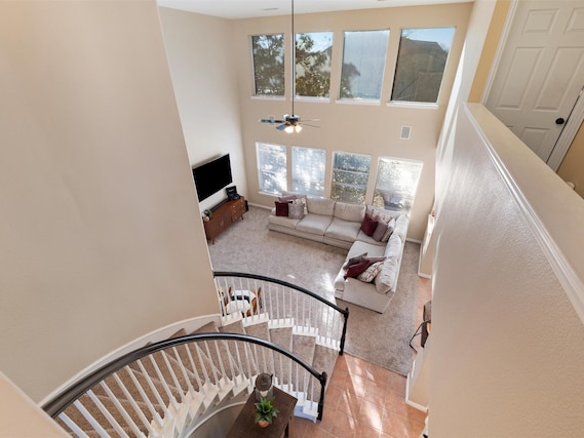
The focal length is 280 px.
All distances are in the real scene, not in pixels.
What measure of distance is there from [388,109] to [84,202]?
5.50 metres

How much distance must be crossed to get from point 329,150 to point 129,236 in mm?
5173

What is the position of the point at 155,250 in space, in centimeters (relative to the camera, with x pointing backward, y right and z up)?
(-256, -125, -29)

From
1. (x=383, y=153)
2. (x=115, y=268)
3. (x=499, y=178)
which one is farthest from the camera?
(x=383, y=153)

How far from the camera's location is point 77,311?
6.70ft

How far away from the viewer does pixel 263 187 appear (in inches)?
313

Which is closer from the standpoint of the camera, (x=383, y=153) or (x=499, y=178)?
(x=499, y=178)

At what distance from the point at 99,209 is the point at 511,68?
4162 millimetres

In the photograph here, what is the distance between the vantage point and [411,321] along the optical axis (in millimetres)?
4586

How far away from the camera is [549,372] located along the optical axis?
2.09 ft

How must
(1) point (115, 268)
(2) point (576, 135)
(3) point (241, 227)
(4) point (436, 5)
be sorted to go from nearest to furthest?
(1) point (115, 268), (2) point (576, 135), (4) point (436, 5), (3) point (241, 227)

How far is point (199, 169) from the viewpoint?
233 inches

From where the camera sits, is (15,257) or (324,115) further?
(324,115)

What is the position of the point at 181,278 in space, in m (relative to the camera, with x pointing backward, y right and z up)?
(-2.90, -1.16, -0.62)

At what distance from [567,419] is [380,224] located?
18.3 feet

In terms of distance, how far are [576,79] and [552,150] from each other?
2.30 feet

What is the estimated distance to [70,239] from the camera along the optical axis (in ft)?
6.19

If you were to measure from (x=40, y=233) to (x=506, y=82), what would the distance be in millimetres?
4398

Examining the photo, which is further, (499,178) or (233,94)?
(233,94)

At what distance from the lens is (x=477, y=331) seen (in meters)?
1.15

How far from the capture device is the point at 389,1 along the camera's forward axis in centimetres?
451

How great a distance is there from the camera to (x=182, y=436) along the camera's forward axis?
84.1 inches

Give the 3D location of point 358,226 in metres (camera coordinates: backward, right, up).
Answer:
(-6.44, 1.57, -0.17)
